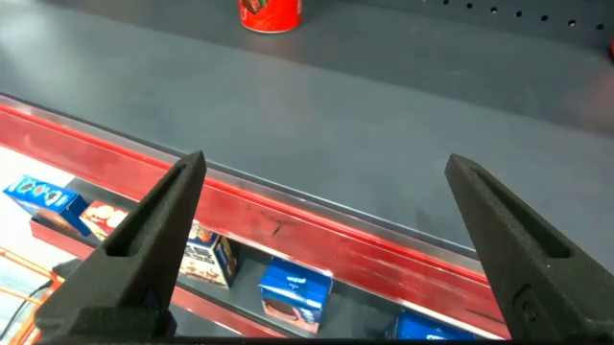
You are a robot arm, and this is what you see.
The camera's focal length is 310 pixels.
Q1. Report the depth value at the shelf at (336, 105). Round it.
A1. Approx. 0.23 m.

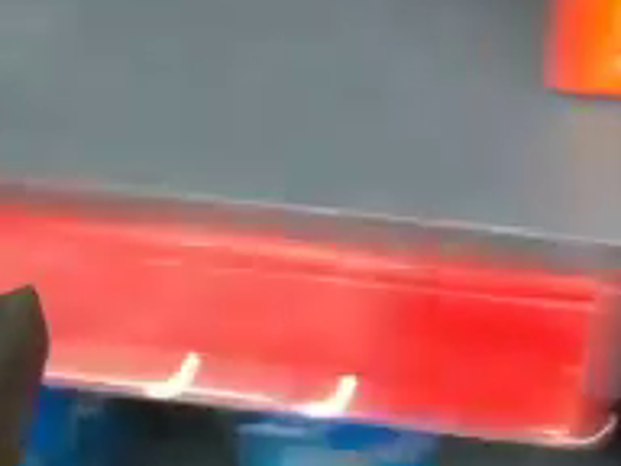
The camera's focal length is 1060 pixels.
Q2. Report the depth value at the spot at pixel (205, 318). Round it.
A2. Approx. 0.24 m.

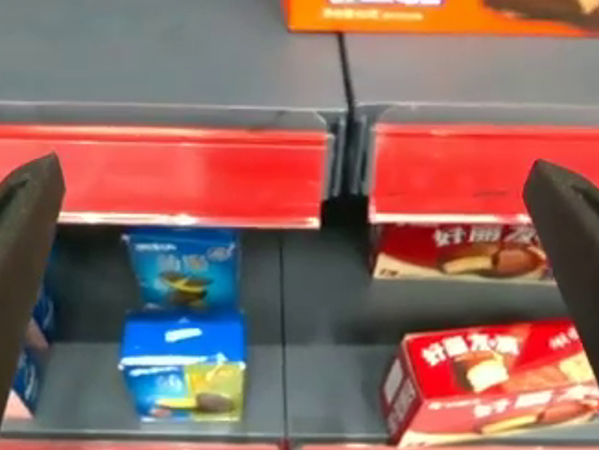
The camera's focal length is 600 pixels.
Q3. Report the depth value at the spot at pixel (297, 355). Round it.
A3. Approx. 0.60 m.

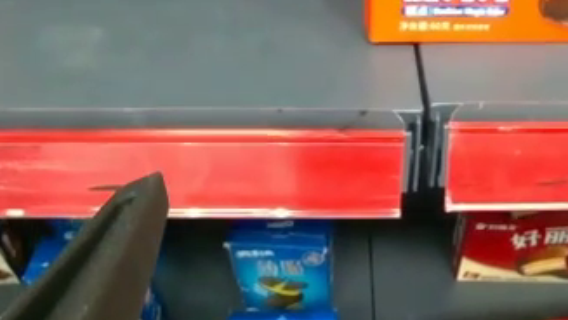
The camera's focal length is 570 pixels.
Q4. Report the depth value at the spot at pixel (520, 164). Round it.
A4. Approx. 0.24 m.

